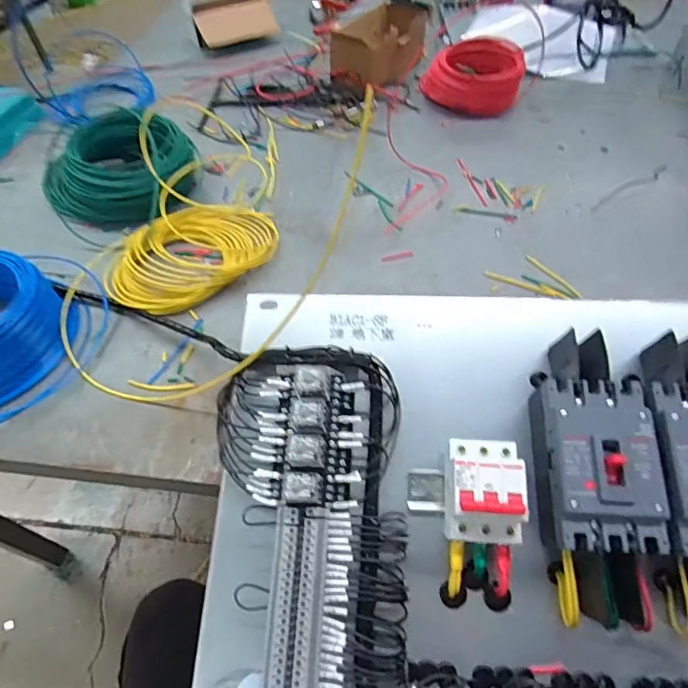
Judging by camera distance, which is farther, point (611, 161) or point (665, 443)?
point (611, 161)

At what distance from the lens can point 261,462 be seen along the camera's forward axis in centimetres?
41.8

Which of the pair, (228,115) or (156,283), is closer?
(156,283)

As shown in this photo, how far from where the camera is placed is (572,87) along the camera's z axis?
92.4cm

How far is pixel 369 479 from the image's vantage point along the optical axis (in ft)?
1.374

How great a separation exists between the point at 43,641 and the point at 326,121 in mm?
1126

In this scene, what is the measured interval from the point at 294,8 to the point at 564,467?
4.306 ft

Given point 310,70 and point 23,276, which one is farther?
point 310,70

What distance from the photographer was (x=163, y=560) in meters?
0.973

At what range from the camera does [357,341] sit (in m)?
0.477

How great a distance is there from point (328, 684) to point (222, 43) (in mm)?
1183

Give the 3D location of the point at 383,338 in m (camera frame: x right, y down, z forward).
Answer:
(0.040, -0.005, 0.476)

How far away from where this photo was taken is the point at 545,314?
0.467 m

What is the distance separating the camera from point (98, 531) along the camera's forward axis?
1.026 meters

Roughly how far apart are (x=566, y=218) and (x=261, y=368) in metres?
0.495

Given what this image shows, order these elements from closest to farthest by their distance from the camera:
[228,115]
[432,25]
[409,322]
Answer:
[409,322] < [228,115] < [432,25]

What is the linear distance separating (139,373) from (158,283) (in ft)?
0.417

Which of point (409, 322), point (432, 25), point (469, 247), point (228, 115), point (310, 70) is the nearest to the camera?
point (409, 322)

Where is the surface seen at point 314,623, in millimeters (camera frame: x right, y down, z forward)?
(-22, 210, 350)

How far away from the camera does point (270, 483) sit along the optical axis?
0.413 meters

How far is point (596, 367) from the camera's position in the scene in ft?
1.330

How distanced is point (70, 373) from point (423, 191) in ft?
1.789

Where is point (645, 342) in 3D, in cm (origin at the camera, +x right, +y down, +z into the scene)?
(28.0, -0.1, 43.4)
